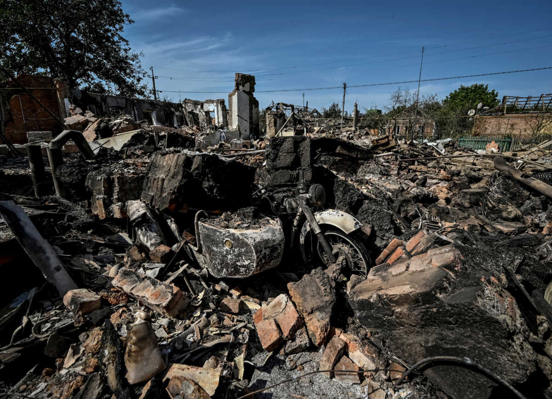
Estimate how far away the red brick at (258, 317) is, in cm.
259.8
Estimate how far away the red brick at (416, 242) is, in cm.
298.4
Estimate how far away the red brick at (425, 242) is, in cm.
283.6
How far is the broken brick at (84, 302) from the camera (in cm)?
248.0
